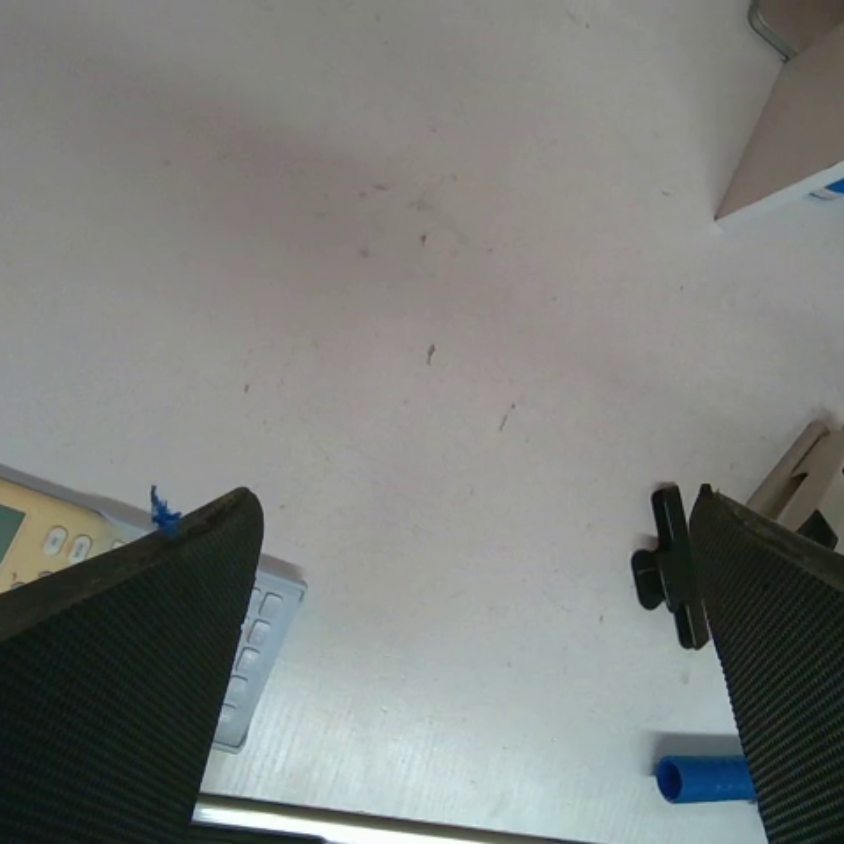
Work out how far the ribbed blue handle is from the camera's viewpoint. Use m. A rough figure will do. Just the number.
0.39

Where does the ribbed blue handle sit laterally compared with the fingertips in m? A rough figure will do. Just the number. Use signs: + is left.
-0.12

